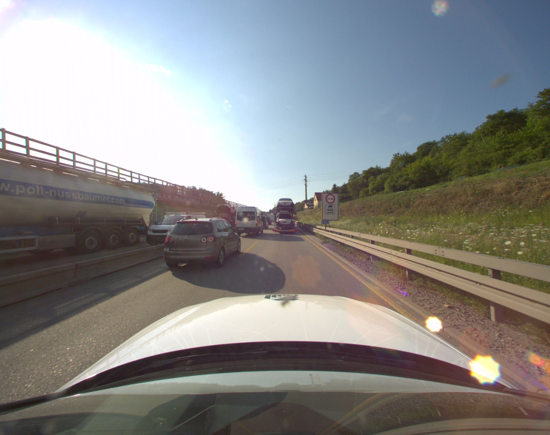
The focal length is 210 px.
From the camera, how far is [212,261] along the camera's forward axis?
5831 mm

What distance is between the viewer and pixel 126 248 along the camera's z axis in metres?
11.4

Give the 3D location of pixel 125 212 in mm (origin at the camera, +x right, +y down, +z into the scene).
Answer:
(-8783, -189, 11788)

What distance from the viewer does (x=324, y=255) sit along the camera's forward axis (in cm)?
838

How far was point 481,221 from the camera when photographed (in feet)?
56.9

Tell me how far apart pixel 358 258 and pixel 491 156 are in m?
53.0

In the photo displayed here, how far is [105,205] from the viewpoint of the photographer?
33.8 ft

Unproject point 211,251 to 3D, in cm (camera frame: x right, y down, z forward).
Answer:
(-189, 98, 580)

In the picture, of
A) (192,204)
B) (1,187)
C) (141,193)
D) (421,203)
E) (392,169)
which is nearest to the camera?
(1,187)

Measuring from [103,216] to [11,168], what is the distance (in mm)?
3895

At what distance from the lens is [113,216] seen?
11.1m

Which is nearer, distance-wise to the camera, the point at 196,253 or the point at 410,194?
the point at 196,253

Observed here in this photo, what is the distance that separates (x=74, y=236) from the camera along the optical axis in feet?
28.9

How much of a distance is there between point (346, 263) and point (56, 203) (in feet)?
36.8

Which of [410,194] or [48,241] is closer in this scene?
[48,241]

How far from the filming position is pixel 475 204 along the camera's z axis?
2064 centimetres

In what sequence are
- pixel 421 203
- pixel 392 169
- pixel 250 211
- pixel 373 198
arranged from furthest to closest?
pixel 392 169 > pixel 373 198 > pixel 421 203 > pixel 250 211

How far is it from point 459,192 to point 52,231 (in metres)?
34.3

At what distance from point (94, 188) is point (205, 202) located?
104 ft

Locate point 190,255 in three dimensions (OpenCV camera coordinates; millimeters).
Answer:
(-2369, 1042, 5494)

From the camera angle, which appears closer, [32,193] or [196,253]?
[196,253]

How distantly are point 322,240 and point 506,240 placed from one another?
28.3 feet

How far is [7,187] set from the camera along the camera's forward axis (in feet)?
21.5
